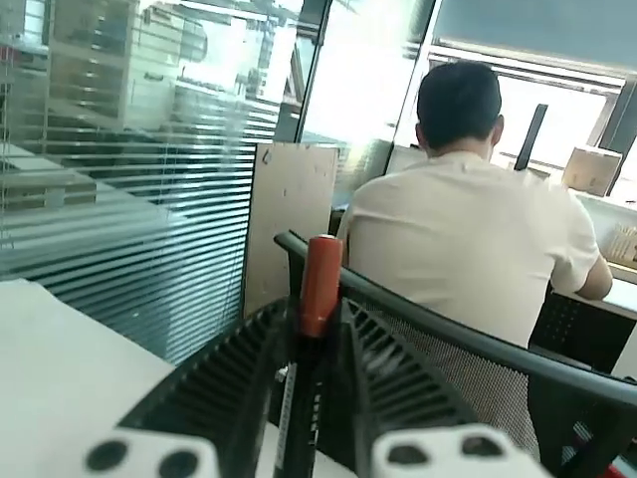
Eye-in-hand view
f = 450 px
Looking at this photo, what's the depth of the red-capped pen at x=319, y=277 (centimetres)? Reply in plain English.
=> Depth: 13.1 centimeters.
What is the distance between the camera and the spot at pixel x=441, y=297 (centimetres)? Reply in plain English.
=> That's 70.4 centimeters.
how far is the red-capped pen at x=319, y=277 from the spot at pixel x=441, y=297 in real life
Use centimetres. Reply in plain English.
=> approx 60.6 centimeters
What is the direct line distance between the spot at pixel x=118, y=142 and the spot at pixel x=103, y=35 (centimetres)? Reply in plain English.
=> It comes to 19.1 centimeters.
Tell me the distance from the viewpoint to the spot at pixel x=14, y=179. Use centimetres. Reply in plain English.
=> Roughly 73.9 centimeters from the viewpoint.
What's the depth to the spot at pixel x=143, y=42 (centimetres)? Reply in plain English.
=> 85.2 centimeters from the camera.
From this vantage point, how far off is the spot at pixel x=103, y=35 (centimetres)? Reply in plain English.
=> It's roughly 78.8 centimeters from the lens.
